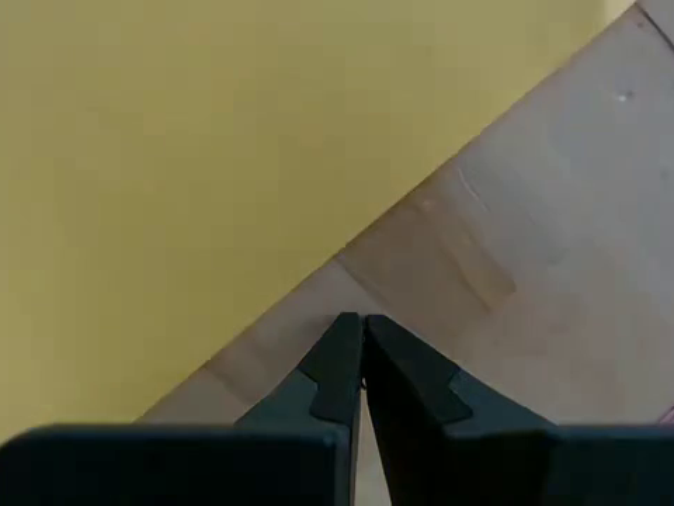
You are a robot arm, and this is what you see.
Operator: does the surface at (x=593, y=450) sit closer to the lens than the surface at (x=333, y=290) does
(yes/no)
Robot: Yes.
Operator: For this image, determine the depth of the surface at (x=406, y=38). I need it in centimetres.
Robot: 9.1
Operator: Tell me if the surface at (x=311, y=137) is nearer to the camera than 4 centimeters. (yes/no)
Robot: No.
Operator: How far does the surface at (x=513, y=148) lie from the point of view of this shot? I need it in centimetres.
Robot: 9.4
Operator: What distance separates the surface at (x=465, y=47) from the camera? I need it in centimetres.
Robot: 9.1
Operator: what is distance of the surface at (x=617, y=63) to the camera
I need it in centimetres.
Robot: 9.0
